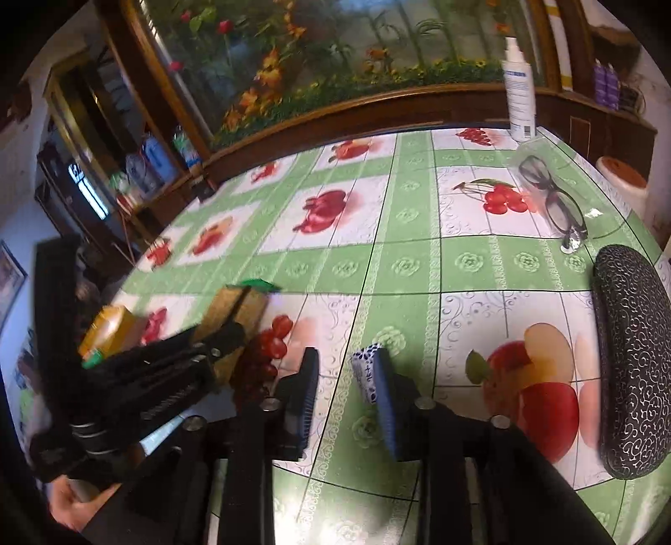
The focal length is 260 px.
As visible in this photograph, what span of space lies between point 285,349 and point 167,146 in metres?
1.658

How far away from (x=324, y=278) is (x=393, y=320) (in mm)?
75

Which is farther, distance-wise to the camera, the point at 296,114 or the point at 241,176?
the point at 296,114

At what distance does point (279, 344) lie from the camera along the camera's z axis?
0.628ft

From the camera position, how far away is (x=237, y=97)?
0.946 metres

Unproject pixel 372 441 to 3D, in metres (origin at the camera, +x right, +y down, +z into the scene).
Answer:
(0.017, 0.086, 0.127)

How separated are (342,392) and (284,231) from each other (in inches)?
8.19

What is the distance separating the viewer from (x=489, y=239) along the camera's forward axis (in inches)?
7.40

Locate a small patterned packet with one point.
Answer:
(367, 371)

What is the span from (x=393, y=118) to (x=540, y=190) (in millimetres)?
933

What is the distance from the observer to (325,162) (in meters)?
0.405

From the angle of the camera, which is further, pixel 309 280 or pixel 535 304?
pixel 309 280

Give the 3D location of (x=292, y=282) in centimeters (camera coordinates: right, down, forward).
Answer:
(-4.6, -0.6, 23.2)

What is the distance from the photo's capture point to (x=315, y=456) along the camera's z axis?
0.130 meters

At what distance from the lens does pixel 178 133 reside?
42.27 inches

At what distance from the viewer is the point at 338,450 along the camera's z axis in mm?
129

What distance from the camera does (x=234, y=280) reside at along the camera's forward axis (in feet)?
0.881

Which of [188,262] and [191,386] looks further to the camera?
[188,262]
